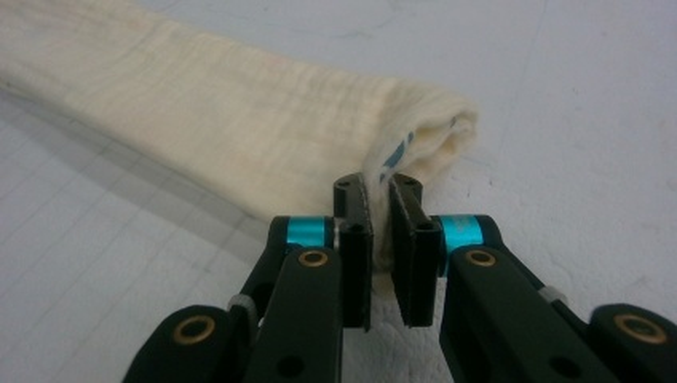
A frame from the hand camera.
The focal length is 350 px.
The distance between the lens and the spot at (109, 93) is 155 millimeters.
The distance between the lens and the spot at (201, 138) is 135 millimeters.
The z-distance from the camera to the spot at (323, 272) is 62 millimeters.
